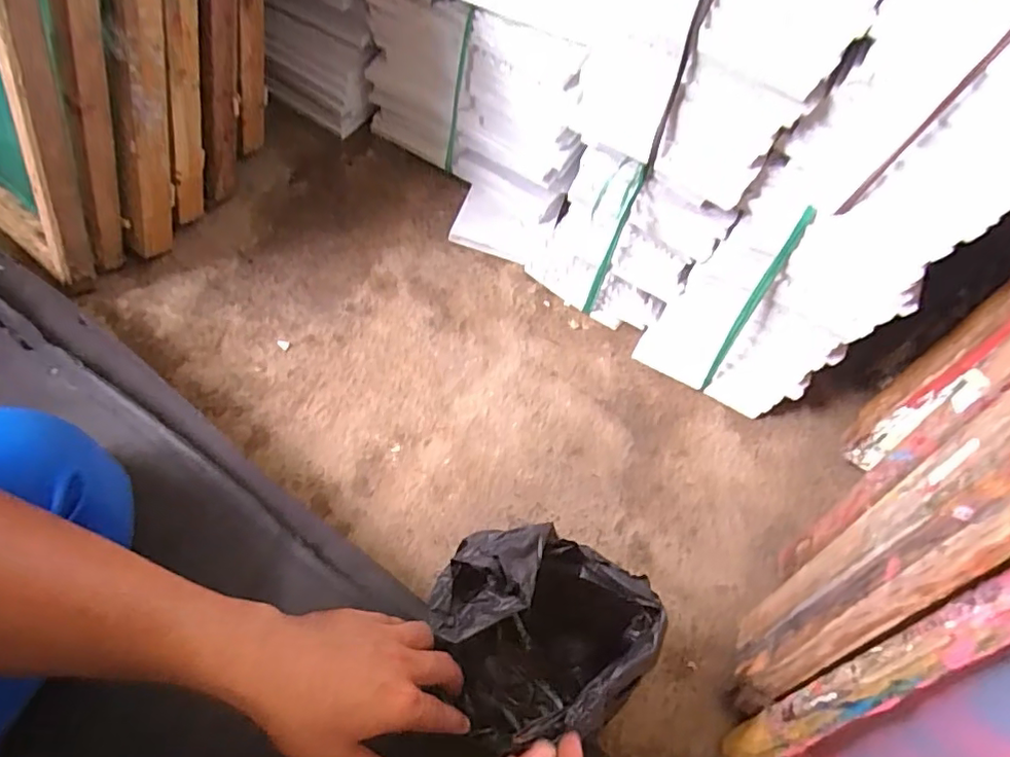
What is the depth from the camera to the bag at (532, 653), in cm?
47.5
